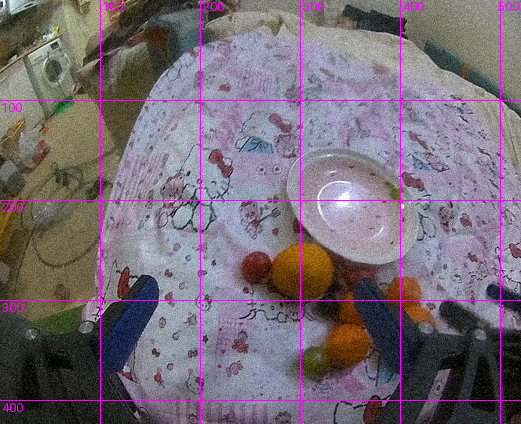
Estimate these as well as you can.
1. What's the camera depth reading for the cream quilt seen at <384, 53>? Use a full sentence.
From where the picture was taken, the cream quilt seen at <384, 53> is about 854 millimeters away.
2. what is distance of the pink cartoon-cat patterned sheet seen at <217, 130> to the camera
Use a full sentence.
Looking through the camera, the pink cartoon-cat patterned sheet seen at <217, 130> is about 354 millimeters away.
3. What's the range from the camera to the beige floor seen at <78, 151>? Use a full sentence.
The distance from the camera to the beige floor seen at <78, 151> is 1114 millimeters.
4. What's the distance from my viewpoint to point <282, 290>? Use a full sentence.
The distance from the camera to point <282, 290> comes out to 215 millimeters.
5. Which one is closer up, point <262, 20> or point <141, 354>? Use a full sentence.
From the camera's viewpoint, the closer of point <262, 20> and point <141, 354> is point <141, 354>.
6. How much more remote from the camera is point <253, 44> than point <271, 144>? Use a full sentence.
The depth of point <253, 44> exceeds that of point <271, 144> by 216 millimeters.
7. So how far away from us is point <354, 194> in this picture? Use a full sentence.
Relative to the camera, point <354, 194> sits at a depth of 325 millimeters.
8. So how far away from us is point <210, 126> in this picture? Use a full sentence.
In this image, the depth of point <210, 126> is roughly 356 millimeters.
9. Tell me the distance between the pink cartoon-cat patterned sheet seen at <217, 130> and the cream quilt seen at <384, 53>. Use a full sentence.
The distance from the pink cartoon-cat patterned sheet seen at <217, 130> to the cream quilt seen at <384, 53> is 1111 millimeters.
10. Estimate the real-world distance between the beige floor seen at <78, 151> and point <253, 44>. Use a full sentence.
The vector from the beige floor seen at <78, 151> to point <253, 44> has a length of 1293 millimeters.
